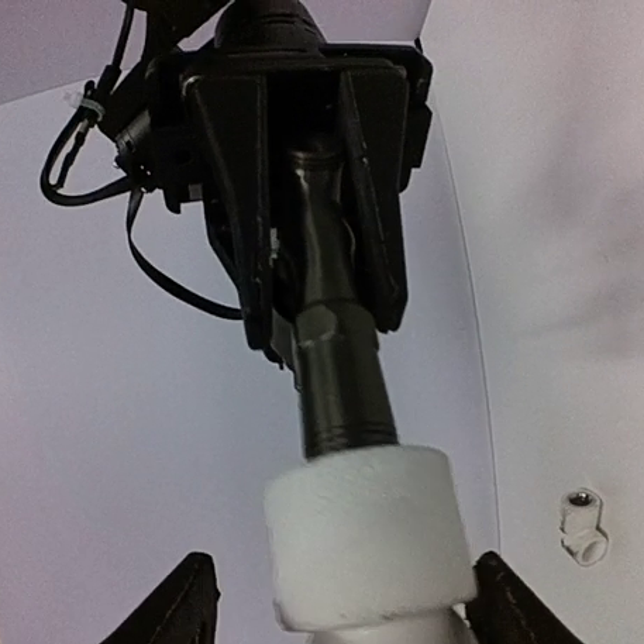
From where this photo was taken, how far away is the white pipe fitting at 360,536 in inches? Use a full sentence.
Answer:
The distance between the lens and the white pipe fitting at 360,536 is 2.9 in.
How far away is the dark faucet at 338,367 from the hand's fingertips in inches? Use a full sentence.
Answer:
Measured from the fingertips, the dark faucet at 338,367 is 1.8 in away.
Should the arm shift up or down, in the image from its camera, to be aimed at the white pipe fitting at 360,536? Use a full sentence.
Answer:
Going by the hand-eye camera, the hand must shift toward the white pipe fitting at 360,536 up.
